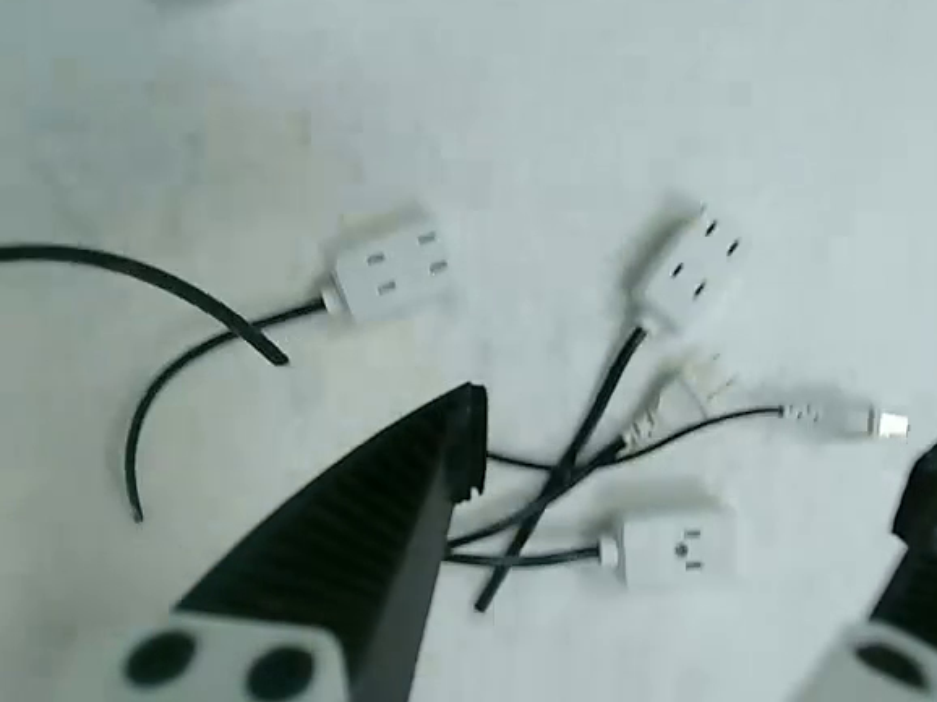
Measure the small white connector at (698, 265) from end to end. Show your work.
Physical span ≈ 5.7 cm
Endpoints: (649, 329), (730, 224)
Span in pixels = √((730 − 649)² + (329 − 224)²) = 133 px
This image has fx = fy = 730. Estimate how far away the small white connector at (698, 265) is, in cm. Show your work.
Depth = focal length × physical span ÷ span in pixels = 730 × 5.7 ÷ 133 = 31.3 cm
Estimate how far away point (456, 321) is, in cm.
32.0
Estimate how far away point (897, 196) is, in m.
0.338
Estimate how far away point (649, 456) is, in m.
0.319
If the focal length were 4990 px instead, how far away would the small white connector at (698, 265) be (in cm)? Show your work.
Depth = focal length × physical span ÷ span in pixels = 4990 × 5.7 ÷ 133 = 213.9 cm
